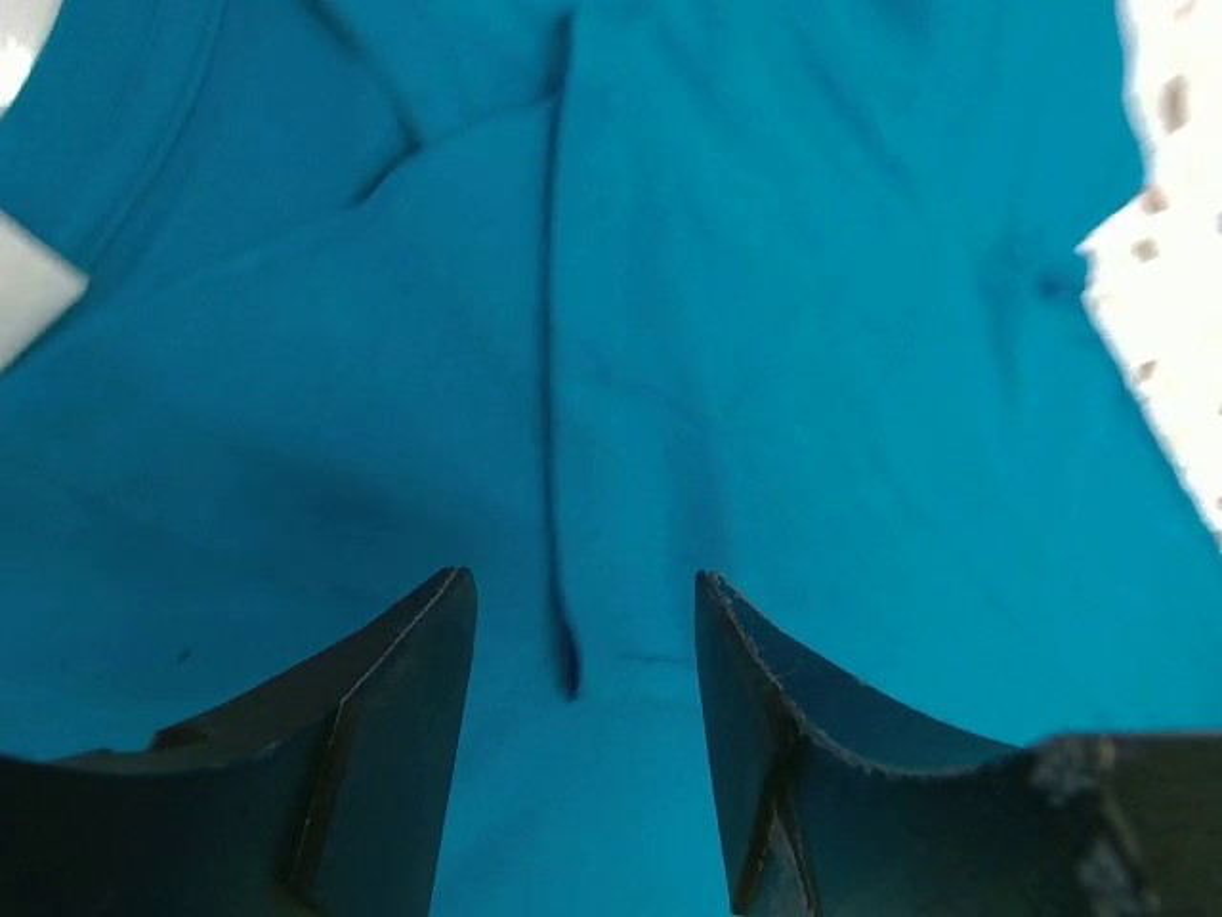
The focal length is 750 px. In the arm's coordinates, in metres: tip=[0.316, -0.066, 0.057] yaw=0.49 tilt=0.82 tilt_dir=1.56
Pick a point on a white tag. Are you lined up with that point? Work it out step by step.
White tag: at (41, 285)
Where the gripper would land if lowered vertically: (503, 537)
Offset right in the image: about -0.090 m
Offset up in the image: about 0.058 m
Image right, in the arm's axes = (cos(yaw), sin(yaw)) = (cos(0.49), sin(0.49)) = (0.882, 0.471)
Image up, in the arm's axes = (-sin(yaw), cos(yaw)) = (-0.471, 0.882)
Move = offset right * image right + offset up * image up = -0.090 * (0.882, 0.471) + 0.058 * (-0.471, 0.882) = (-0.107, 0.009) m
New position = tip + move = (0.316, -0.066) + (-0.107, 0.009) = (0.209, -0.057) m
Distance to move = sqrt((-0.107)^2 + 0.009^2) = 0.107 m
Lined up (within 0.02 m)? 0.107 >= 0.02, so no
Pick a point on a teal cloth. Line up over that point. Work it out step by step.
Teal cloth: at (774, 230)
Where the gripper would land if lowered vertically: (503, 537)
Offset right in the image: about 0.082 m
Offset up in the image: about 0.082 m
Image right, in the arm's axes = (cos(yaw), sin(yaw)) = (cos(0.49), sin(0.49)) = (0.882, 0.471)
Image up, in the arm's axes = (-sin(yaw), cos(yaw)) = (-0.471, 0.882)
Move = offset right * image right + offset up * image up = 0.082 * (0.882, 0.471) + 0.082 * (-0.471, 0.882) = (0.034, 0.111) m
New position = tip + move = (0.316, -0.066) + (0.034, 0.111) = (0.350, 0.045) m
Distance to move = sqrt(0.034^2 + 0.111^2) = 0.116 m
Lined up before moving (within 0.02 m)? 0.116 >= 0.02, so no
